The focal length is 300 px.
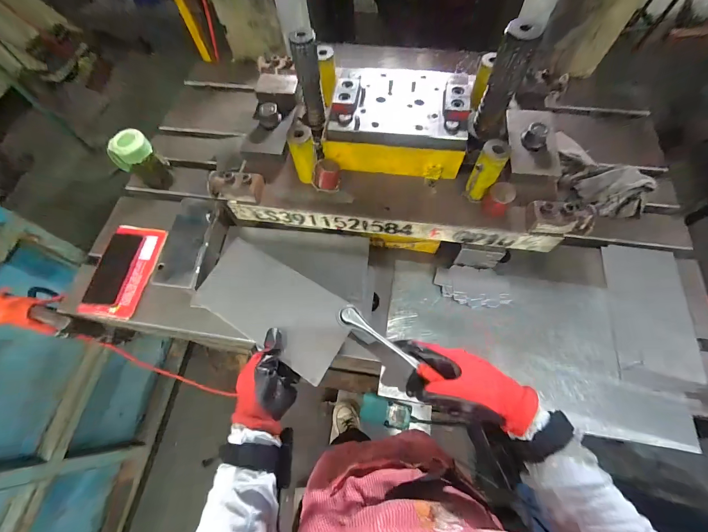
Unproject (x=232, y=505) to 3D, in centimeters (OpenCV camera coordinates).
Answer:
(-13.0, 25.6, 32.4)

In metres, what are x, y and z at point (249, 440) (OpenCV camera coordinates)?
(-0.123, 0.205, 0.357)

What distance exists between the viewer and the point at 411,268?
0.61 metres

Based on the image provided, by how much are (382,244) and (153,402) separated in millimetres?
1336

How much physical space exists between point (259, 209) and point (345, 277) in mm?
198

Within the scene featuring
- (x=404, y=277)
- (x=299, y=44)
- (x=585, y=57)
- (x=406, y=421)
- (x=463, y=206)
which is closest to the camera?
(x=299, y=44)

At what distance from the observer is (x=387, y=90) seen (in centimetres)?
51.6

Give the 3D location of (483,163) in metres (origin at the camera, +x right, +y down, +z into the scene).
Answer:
(0.196, -0.154, 0.456)

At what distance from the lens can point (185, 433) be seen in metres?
1.59

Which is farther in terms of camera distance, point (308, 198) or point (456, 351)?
point (308, 198)

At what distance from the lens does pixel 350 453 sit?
59.0 centimetres

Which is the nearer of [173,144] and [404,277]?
[404,277]

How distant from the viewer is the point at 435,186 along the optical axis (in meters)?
0.54

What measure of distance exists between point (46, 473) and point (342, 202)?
1.18 metres

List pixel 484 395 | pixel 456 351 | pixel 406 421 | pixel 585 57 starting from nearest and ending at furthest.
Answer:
pixel 484 395 < pixel 456 351 < pixel 585 57 < pixel 406 421

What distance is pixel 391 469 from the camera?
0.44 metres

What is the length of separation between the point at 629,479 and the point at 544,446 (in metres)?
1.74

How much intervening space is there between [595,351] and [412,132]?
19.69 inches

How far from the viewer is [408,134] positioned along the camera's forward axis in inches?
19.10

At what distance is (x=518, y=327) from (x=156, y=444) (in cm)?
152.7

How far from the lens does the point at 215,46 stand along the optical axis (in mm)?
1034

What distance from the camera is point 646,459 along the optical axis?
4.508 feet
